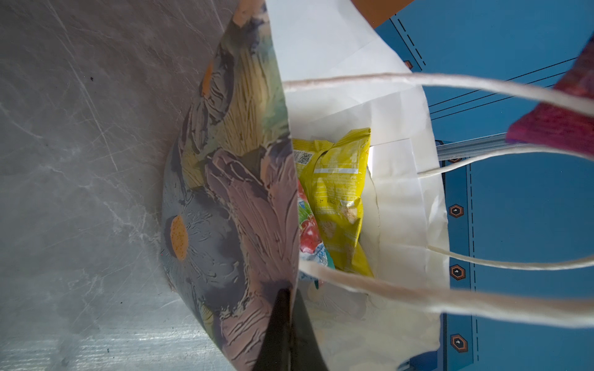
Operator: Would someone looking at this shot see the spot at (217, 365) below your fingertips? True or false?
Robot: True.
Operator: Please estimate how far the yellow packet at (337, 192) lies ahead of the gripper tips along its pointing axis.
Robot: 10.9cm.
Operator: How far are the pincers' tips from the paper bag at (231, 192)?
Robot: 5.6cm.
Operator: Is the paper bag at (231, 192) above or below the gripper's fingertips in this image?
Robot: Above.
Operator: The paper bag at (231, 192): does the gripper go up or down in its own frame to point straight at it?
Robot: Up.
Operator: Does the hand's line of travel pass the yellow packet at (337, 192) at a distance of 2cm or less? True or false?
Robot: False.
